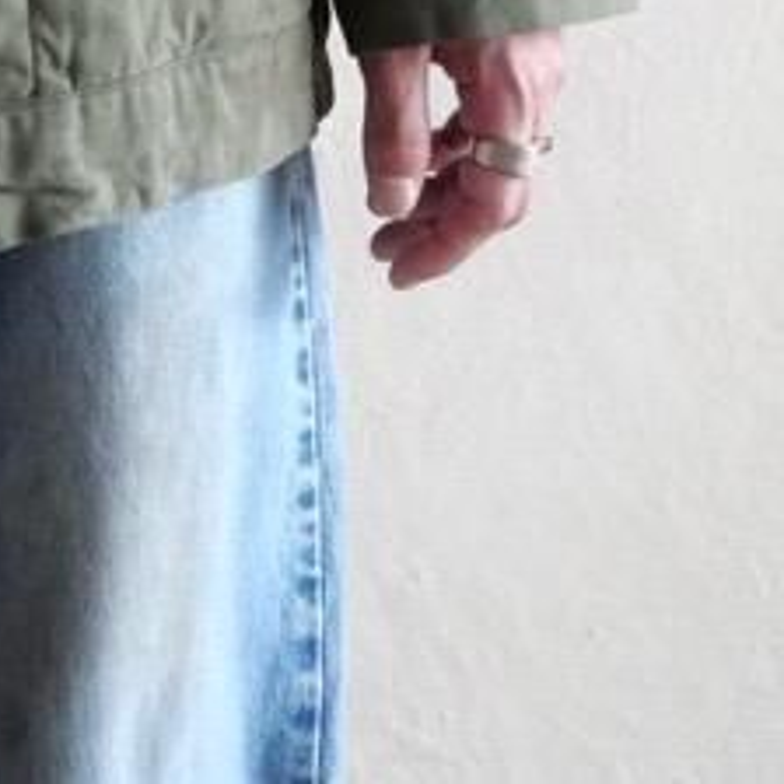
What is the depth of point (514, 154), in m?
2.94
